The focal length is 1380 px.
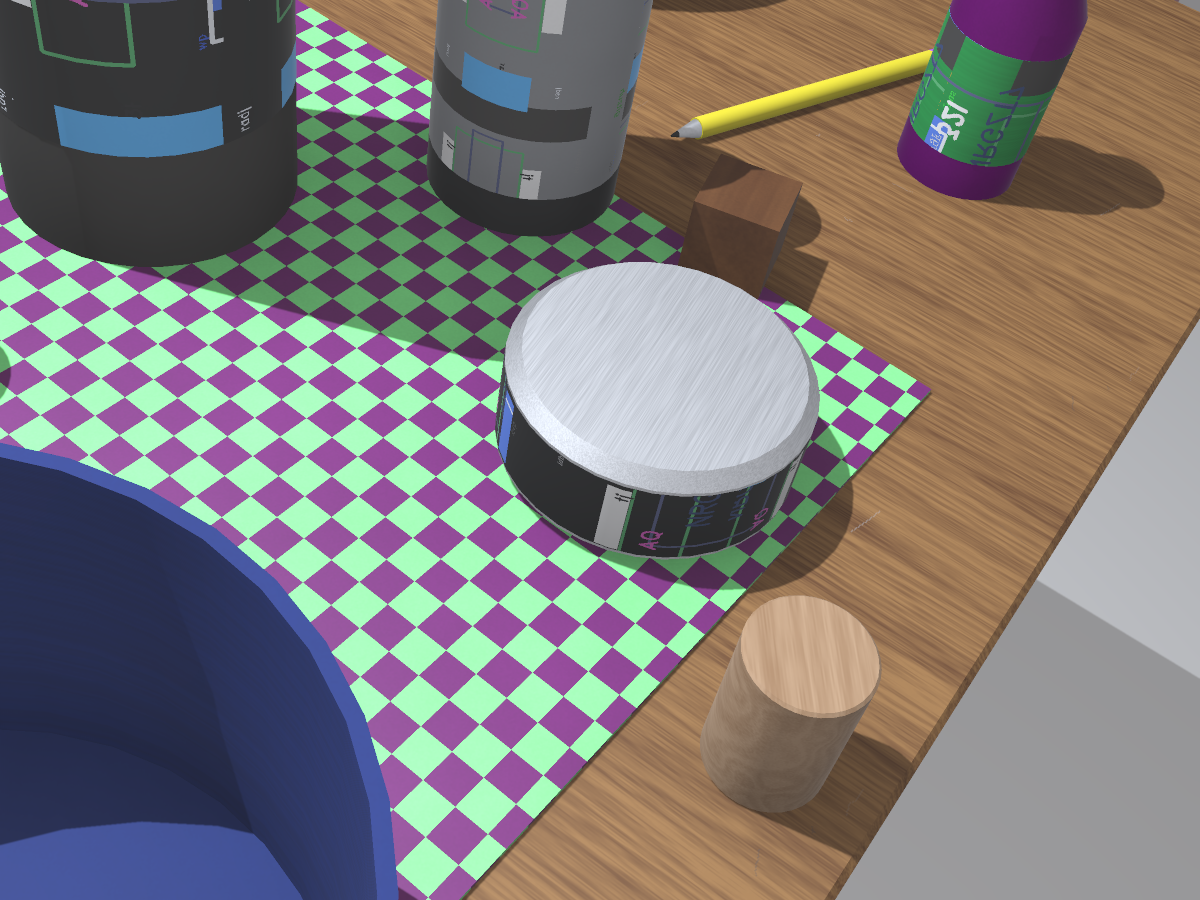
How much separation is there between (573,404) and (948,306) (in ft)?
0.541

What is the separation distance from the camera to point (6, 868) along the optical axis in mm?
280

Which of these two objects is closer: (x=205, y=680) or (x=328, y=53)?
(x=205, y=680)

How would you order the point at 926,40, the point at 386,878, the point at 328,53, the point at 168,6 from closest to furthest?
the point at 386,878, the point at 168,6, the point at 328,53, the point at 926,40

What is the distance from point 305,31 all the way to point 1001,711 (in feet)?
3.571

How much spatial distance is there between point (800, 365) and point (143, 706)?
187 millimetres

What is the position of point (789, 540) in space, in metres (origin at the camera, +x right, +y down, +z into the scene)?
(0.052, 0.025, 0.374)

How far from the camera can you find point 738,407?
355 mm

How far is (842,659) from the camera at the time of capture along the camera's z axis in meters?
0.298

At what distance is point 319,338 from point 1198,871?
1173 mm

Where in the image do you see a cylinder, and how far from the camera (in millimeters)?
[788, 702], 289 millimeters

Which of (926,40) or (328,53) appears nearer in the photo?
(328,53)

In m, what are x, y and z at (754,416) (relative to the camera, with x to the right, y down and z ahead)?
(0.040, -0.009, 0.354)

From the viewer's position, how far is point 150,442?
0.363 m

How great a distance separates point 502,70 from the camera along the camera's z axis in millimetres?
397

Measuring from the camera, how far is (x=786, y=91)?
1.669ft

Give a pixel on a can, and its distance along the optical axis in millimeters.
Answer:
(654, 409), 350 millimeters

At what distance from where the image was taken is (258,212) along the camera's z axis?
0.414m

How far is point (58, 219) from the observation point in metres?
0.397
